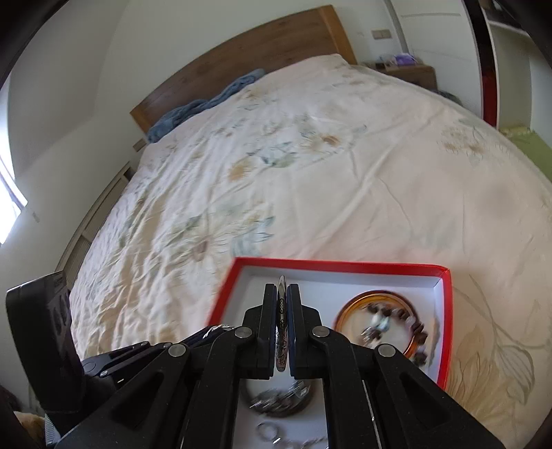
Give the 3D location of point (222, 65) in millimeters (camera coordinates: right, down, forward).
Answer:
(-434, -1262, 1161)

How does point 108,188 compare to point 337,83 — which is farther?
point 108,188

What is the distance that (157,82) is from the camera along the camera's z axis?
3.963 ft

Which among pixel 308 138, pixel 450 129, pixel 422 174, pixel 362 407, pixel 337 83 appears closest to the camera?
pixel 362 407

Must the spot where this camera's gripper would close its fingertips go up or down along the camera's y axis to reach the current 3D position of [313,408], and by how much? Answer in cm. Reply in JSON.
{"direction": "down", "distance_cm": 11.0}

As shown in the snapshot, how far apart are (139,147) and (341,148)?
2.152 metres

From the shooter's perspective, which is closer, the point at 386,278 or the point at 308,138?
the point at 386,278

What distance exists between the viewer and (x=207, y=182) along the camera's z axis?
48.3cm

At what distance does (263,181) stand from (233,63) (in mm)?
1448

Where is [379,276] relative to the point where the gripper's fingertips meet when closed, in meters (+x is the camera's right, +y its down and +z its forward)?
(0.083, -0.001, 0.037)

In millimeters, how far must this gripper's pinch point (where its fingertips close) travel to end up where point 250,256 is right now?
140

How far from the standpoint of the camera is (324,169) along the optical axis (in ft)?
1.012

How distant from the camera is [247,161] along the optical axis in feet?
1.494

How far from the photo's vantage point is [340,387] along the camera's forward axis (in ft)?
0.160

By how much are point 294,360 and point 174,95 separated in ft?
6.282

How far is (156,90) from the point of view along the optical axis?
1.236 meters

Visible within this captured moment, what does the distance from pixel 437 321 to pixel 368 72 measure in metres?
1.187

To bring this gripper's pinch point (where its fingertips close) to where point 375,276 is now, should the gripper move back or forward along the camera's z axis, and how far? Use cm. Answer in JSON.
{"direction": "forward", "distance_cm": 3.9}

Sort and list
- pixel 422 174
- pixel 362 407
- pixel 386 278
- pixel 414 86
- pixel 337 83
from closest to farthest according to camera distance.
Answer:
1. pixel 362 407
2. pixel 386 278
3. pixel 422 174
4. pixel 414 86
5. pixel 337 83

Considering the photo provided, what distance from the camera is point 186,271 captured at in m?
0.304

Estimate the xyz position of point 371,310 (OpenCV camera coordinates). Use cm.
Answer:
(7.8, 6.5, 16.5)

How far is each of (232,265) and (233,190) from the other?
0.703 feet

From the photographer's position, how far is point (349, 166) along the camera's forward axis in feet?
0.931

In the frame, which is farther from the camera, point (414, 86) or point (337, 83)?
point (337, 83)

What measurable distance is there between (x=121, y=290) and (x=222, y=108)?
1057mm

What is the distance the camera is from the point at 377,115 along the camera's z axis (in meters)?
0.367

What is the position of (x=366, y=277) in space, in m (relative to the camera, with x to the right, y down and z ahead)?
(0.075, 0.036, 0.173)
